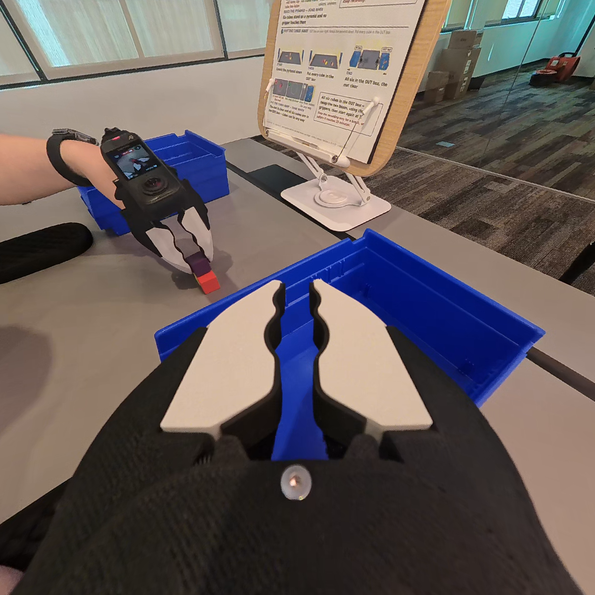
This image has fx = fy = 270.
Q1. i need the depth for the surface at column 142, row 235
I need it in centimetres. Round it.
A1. About 34 cm.

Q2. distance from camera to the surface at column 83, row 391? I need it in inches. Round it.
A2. Somewhere near 13 in.

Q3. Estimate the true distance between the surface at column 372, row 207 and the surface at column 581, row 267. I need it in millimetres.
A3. 580 mm or so.

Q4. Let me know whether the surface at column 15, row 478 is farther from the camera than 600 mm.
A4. no

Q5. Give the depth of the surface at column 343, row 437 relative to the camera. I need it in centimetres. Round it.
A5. The surface at column 343, row 437 sits about 7 cm away.

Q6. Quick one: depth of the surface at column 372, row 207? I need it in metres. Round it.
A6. Close to 0.57 m.

